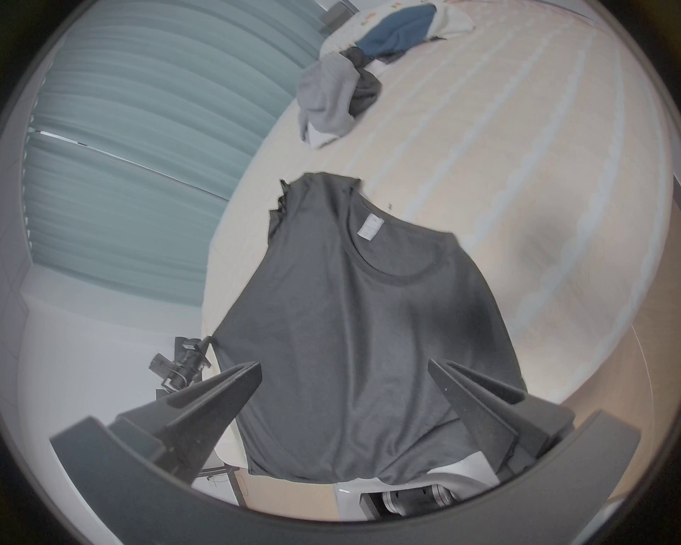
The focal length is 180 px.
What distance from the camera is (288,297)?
1.006ft

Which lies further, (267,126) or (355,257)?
(267,126)

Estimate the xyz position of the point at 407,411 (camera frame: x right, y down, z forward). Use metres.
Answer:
(0.062, 0.126, 0.137)

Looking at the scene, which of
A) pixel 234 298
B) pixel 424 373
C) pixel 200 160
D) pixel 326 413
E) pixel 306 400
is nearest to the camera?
pixel 424 373

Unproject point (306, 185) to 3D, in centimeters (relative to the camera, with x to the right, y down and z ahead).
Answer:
(-6.7, -17.3, 34.1)

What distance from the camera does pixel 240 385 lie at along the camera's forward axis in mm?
70

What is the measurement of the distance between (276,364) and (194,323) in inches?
102.64

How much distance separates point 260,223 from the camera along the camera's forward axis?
0.506m

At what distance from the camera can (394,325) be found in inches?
6.84

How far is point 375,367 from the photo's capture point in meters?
0.173

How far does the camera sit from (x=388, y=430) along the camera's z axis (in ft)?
0.466

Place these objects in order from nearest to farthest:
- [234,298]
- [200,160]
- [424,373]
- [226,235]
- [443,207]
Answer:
1. [424,373]
2. [443,207]
3. [234,298]
4. [226,235]
5. [200,160]

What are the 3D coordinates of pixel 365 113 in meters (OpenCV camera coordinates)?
(0.051, -0.319, 0.294)

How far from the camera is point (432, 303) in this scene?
0.156m

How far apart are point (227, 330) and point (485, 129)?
0.699 metres

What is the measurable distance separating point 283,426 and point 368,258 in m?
0.299

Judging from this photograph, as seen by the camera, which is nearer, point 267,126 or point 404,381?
point 404,381

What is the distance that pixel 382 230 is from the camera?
211 millimetres

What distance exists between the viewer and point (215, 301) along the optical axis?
2.337 ft

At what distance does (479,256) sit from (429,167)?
0.121m

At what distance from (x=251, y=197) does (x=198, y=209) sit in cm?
110.7

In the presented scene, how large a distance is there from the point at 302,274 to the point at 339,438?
0.774ft

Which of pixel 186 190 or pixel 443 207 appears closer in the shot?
pixel 443 207
